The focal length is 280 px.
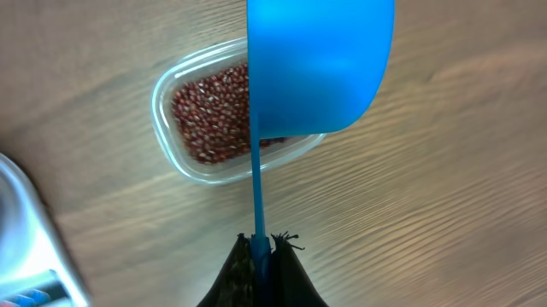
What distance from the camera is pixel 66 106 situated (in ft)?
0.949

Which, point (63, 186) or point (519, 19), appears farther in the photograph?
point (519, 19)

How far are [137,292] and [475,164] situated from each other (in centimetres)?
47.1

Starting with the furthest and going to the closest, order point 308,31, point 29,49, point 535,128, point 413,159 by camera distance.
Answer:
point 535,128 → point 413,159 → point 29,49 → point 308,31

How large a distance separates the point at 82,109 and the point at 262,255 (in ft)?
0.993

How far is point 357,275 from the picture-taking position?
370mm

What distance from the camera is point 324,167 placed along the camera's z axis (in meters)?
0.346

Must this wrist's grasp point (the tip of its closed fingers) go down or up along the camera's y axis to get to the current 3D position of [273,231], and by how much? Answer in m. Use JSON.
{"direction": "down", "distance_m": 0.064}

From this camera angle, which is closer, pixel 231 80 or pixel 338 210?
pixel 231 80

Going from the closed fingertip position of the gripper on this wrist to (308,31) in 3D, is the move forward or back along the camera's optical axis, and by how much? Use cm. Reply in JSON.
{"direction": "back", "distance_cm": 1.7}

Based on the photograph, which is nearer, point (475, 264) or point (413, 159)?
point (413, 159)

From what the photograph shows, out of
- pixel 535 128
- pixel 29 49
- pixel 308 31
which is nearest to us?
pixel 308 31

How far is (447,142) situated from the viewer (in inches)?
14.68

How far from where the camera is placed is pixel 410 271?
384 millimetres

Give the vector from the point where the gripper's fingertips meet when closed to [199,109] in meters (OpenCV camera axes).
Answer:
(-0.073, -0.078, 0.188)

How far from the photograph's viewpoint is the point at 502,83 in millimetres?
378

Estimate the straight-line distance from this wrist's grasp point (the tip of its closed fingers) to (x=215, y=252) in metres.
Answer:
0.263

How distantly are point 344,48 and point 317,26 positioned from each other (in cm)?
1.0

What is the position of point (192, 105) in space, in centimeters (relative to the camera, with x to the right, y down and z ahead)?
(-7.9, -4.8, 28.1)

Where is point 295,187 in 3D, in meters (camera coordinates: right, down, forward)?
(0.030, 0.043, 0.342)

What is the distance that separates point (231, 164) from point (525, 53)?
1.406 feet

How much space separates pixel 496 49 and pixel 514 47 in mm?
30

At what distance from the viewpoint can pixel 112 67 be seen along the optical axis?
0.293 m

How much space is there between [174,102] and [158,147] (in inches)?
2.56

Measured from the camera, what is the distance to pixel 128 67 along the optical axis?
0.296 meters

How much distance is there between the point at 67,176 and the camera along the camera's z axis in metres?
0.296

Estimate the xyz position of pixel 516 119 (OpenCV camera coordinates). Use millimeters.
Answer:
(347, -46, 388)
